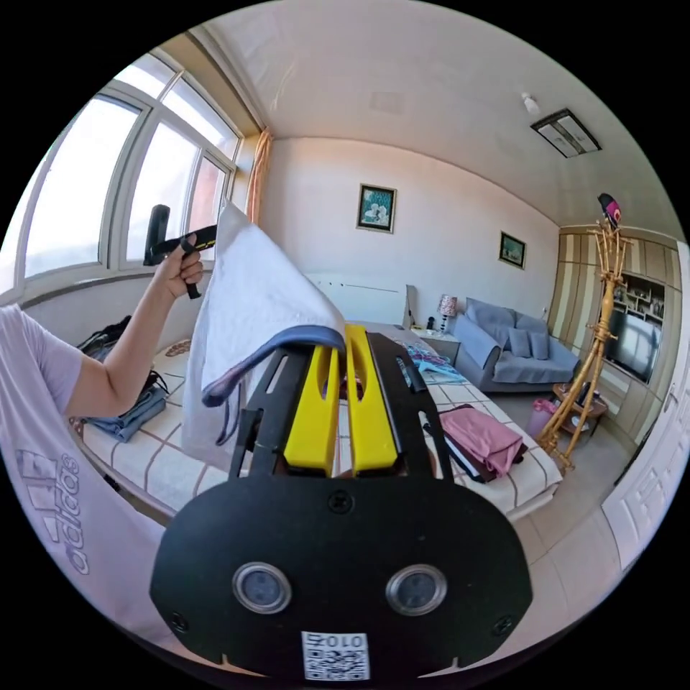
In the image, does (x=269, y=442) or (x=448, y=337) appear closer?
(x=269, y=442)

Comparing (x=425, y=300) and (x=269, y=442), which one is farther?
(x=425, y=300)

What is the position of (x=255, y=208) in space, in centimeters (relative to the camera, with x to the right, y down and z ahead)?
(-98.6, -158.8, 178.4)

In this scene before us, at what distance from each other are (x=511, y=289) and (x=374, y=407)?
3568 mm

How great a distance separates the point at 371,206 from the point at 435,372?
6.916 ft

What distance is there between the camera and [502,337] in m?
2.21

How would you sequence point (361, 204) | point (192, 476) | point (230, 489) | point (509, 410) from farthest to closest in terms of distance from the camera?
point (361, 204) → point (509, 410) → point (192, 476) → point (230, 489)

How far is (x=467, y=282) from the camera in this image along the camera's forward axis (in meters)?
2.38

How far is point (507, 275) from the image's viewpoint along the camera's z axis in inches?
91.72

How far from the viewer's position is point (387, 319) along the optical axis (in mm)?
2473

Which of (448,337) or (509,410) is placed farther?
(448,337)

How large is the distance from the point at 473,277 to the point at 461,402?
7.598 ft

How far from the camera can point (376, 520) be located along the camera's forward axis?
4.1 centimetres

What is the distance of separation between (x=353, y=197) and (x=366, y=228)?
1.397ft

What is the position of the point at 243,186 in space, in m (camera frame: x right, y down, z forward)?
(-1.203, -1.959, 1.745)

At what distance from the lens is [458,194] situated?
197.5cm

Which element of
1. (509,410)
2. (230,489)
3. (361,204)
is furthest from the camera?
(361,204)

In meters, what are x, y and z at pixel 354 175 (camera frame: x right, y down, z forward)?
(0.121, -2.160, 1.924)

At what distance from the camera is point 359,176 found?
193.1 cm

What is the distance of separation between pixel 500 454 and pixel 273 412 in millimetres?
655

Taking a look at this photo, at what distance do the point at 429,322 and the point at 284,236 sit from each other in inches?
84.03

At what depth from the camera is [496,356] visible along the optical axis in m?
1.69

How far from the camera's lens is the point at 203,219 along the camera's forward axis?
1.60 metres
